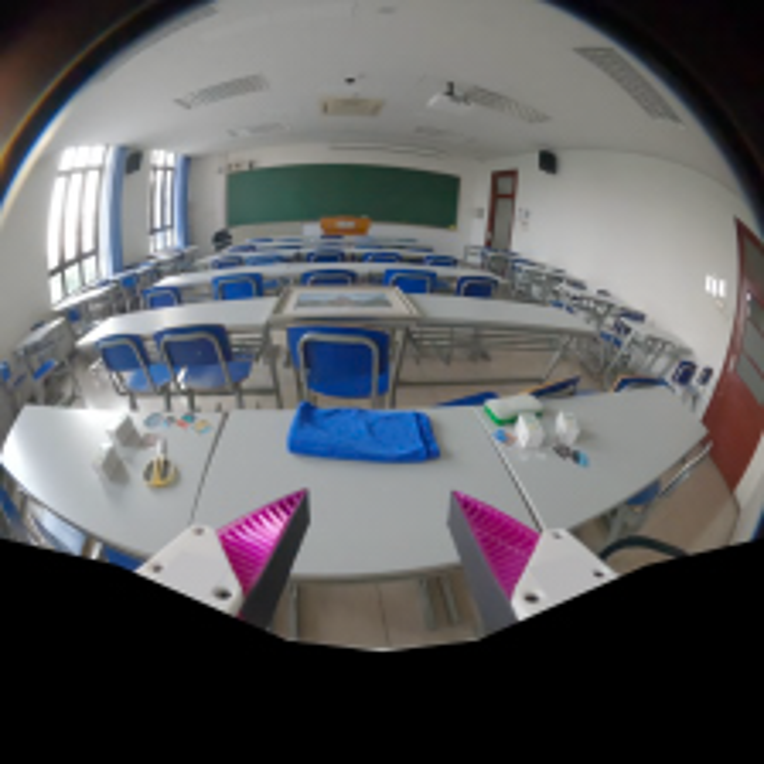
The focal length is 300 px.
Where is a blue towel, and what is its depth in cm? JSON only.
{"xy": [329, 434], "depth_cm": 59.2}
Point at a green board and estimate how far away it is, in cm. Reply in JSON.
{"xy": [298, 192], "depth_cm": 553.7}
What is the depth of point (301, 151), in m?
5.061
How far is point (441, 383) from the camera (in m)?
1.909
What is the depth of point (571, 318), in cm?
158.6
